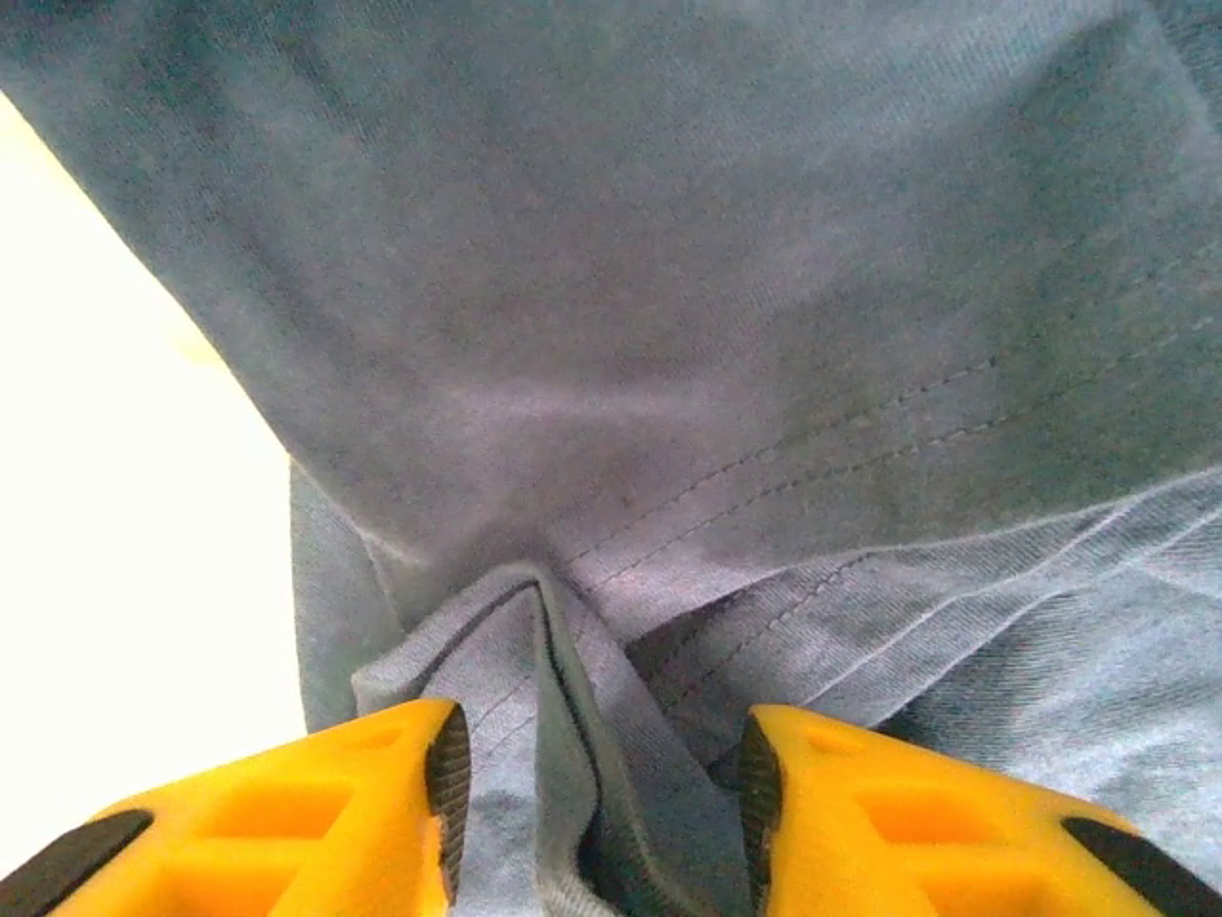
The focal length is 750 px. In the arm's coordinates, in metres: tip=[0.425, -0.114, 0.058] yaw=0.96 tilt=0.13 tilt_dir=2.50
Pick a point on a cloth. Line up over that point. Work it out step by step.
Cloth: pixel (753, 348)
Where the gripper would land: (604, 739)
Gap right in the picture ≈ 0.019 m
Gap up in the picture ≈ 0.045 m
Picture right, in the arm's axes = (cos(yaw), sin(yaw)) = (cos(0.96), sin(0.96)) = (0.574, 0.819)
Picture up, in the arm's axes = (-sin(yaw), cos(yaw)) = (-0.819, 0.574)
Move = gap right * picture right + gap up * picture up = 0.019 * (0.574, 0.819) + 0.045 * (-0.819, 0.574) = (-0.026, 0.041) m
New position = tip + move = (0.425, -0.114) + (-0.026, 0.041) = (0.399, -0.073) m
Length of the move = sqrt((-0.026)^2 + 0.041^2) = 0.049 m
Lined up to begin with (within 0.02 m)? 0.049 >= 0.02, so no
